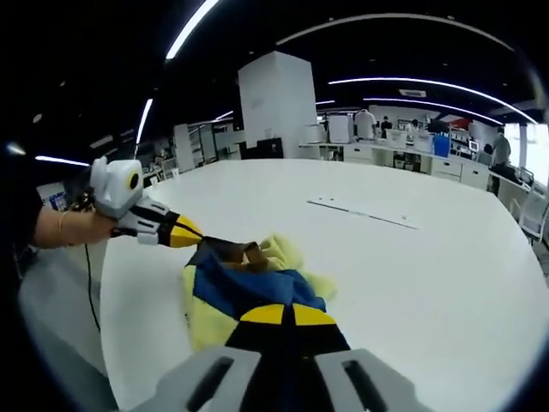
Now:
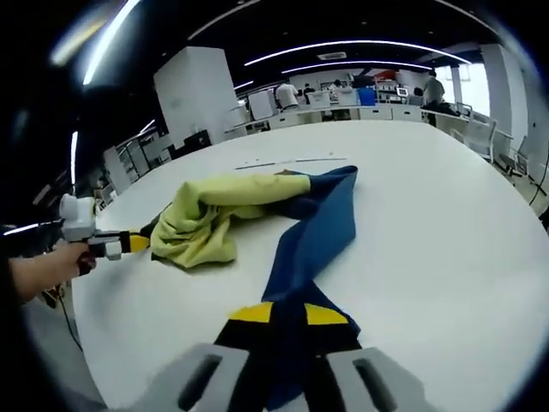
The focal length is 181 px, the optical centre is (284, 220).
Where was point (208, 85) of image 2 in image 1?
[291, 95]
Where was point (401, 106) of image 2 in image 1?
[470, 163]
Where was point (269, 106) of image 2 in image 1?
[347, 132]
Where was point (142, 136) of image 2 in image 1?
[217, 123]
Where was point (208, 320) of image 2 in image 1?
hidden
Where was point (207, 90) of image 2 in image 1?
[289, 99]
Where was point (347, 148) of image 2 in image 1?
[418, 214]
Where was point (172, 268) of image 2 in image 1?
hidden
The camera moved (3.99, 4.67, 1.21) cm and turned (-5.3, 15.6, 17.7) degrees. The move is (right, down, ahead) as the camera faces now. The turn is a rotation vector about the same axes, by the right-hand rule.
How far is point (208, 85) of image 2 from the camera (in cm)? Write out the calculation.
In image 1: (291, 95)
Lens distortion: too large to triangulate
Depth by eye ≈ 211.1 cm
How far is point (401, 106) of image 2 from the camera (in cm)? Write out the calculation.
In image 1: (470, 163)
Lens distortion: too large to triangulate
Depth by eye ≈ 145.9 cm
